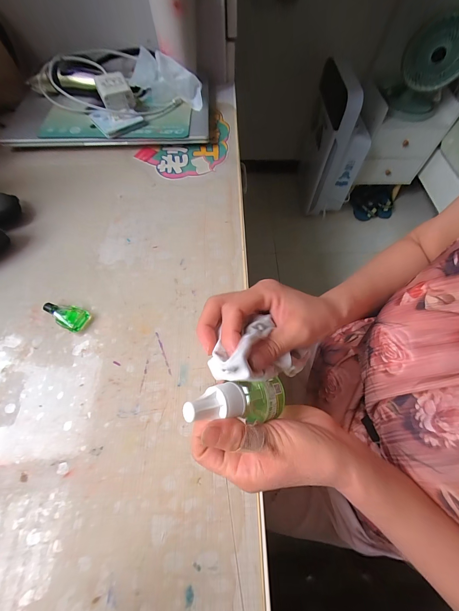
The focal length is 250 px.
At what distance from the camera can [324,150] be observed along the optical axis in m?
1.06

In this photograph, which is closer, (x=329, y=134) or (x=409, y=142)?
(x=329, y=134)

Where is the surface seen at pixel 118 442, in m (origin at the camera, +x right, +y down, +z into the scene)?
(-0.105, 0.130, 0.241)

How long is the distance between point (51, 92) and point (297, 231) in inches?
43.00

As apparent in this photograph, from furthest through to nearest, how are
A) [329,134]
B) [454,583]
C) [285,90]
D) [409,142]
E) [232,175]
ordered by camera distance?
[285,90], [409,142], [329,134], [232,175], [454,583]

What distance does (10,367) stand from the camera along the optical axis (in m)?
0.27

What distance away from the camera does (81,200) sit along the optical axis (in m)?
0.38

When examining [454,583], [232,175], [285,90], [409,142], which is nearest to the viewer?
[454,583]

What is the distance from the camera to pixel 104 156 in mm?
424

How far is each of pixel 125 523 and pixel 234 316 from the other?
0.20 meters

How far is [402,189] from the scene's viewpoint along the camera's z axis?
129.5 centimetres

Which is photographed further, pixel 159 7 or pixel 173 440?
pixel 159 7

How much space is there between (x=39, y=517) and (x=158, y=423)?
0.376ft

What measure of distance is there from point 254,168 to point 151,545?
4.741 ft

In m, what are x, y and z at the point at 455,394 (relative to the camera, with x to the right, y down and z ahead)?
(0.173, 0.068, 0.195)

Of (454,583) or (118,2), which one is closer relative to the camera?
(454,583)

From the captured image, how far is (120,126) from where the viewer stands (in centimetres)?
41.1

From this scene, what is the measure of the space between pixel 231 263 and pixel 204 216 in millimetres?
91

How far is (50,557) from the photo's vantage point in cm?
20.0

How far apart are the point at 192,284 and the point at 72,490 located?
23.3 cm

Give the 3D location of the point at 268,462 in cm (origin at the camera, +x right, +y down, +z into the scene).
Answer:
(2.8, 11.2, 18.1)

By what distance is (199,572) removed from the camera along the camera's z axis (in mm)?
199

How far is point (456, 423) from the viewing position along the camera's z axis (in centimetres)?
18.2
